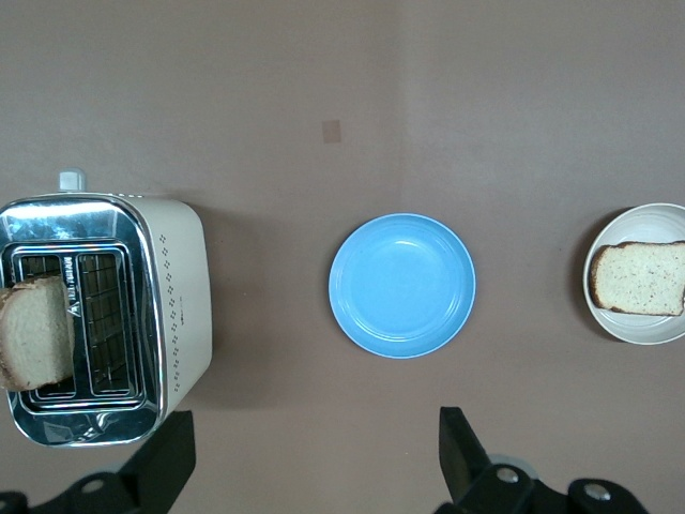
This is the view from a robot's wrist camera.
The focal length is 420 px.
- Quick one: the toaster relative to the gripper fingertips, in m, axes x right, y down, z forward?
= [-0.195, -0.069, 0.223]
